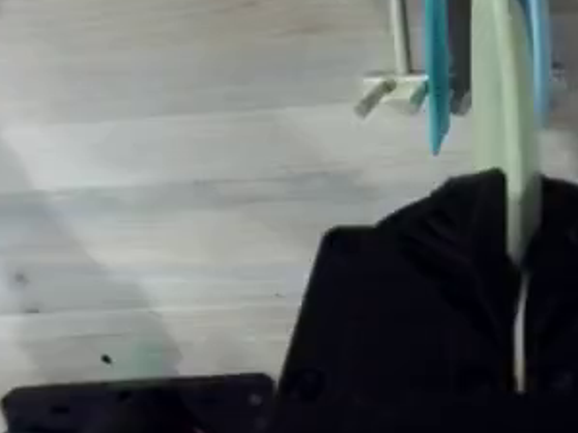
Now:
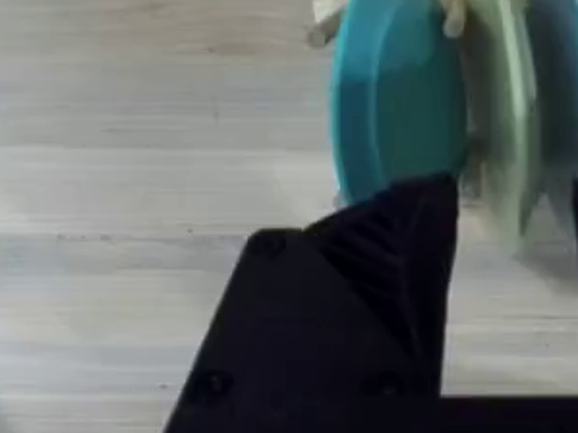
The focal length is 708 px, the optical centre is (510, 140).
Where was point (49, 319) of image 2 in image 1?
[193, 248]
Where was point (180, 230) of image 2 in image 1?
[283, 171]
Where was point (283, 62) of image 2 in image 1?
[347, 36]
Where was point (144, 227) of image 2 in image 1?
[256, 170]
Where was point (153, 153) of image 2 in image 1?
[259, 113]
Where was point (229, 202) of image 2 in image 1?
[316, 146]
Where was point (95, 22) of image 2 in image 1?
[212, 19]
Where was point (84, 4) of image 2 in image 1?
[203, 7]
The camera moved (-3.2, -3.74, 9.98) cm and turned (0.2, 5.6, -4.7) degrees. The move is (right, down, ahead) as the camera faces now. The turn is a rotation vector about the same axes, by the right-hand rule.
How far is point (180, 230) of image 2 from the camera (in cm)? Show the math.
Match in image 1: (283, 171)
Lens distortion: small
Corrected for the turn = (283, 171) rotated by (-0.2, -5.6, 4.7) degrees = (202, 152)
Parallax in y = 152 - 230 = -78 px
Pixels from centre = 152 - 140 = 12 px
Depth = (focal length · move down - pixels from centre · move ahead) / parallax = (708 · (-3.74) - 12 · 9.98) / (-78) = (-2647.92 - 119.76) / (-78) = -2767.68 / (-78) = 35.5 cm
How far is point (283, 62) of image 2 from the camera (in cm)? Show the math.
Match in image 1: (347, 36)
Lens distortion: small
Corrected for the turn = (347, 36) rotated by (-0.2, -5.6, 4.7) degrees = (282, 19)
Parallax in y = 19 - 62 = -43 px
Pixels from centre = 19 - 140 = -121 px
Depth = (focal length · move down - pixels from centre · move ahead) / parallax = (708 · (-3.74) - (-121) · 9.98) / (-43) = (-2647.92 - (-1207.58)) / (-43) = -1440.34 / (-43) = 33.5 cm
